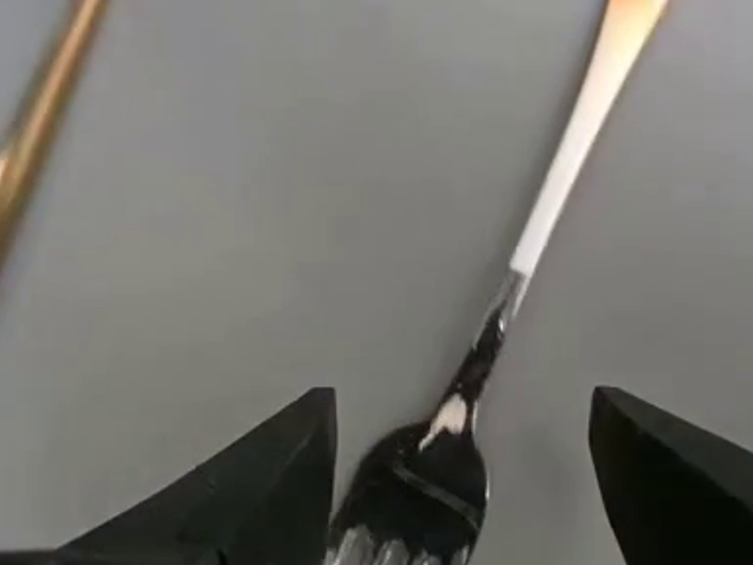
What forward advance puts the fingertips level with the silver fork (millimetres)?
8 millimeters
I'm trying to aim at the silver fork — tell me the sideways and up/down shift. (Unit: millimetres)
left 13 millimeters and down 28 millimeters
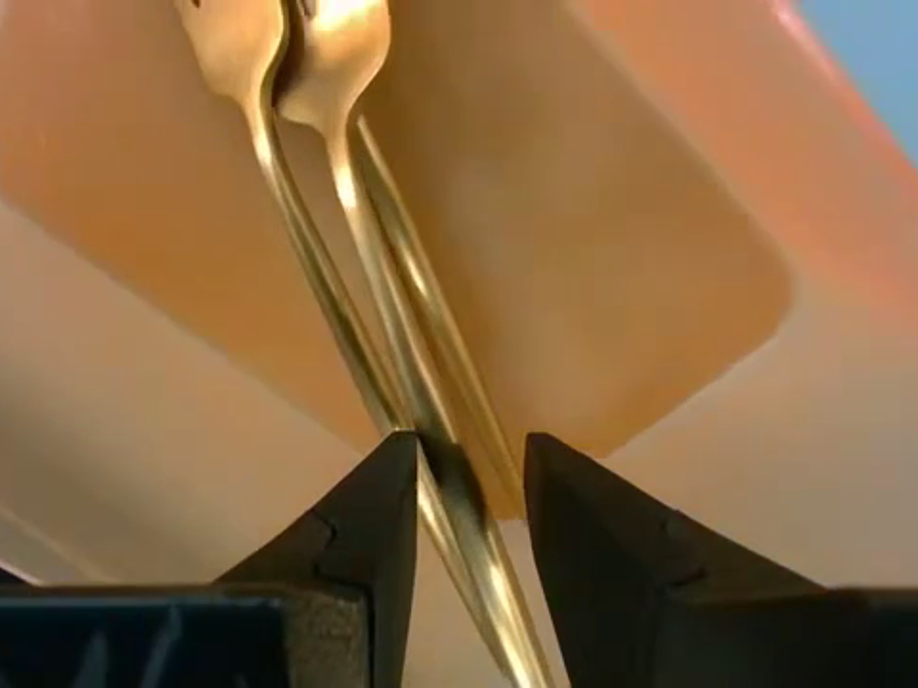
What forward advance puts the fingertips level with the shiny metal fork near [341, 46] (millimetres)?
21 millimeters
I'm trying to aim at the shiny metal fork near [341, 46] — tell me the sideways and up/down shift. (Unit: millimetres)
left 23 millimeters and up 68 millimeters
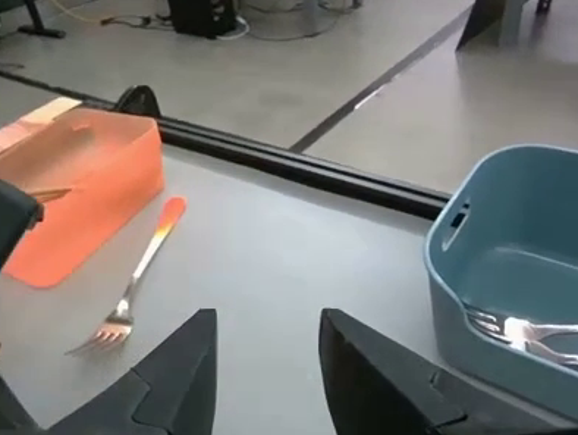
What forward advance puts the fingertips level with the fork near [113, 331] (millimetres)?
210 millimeters
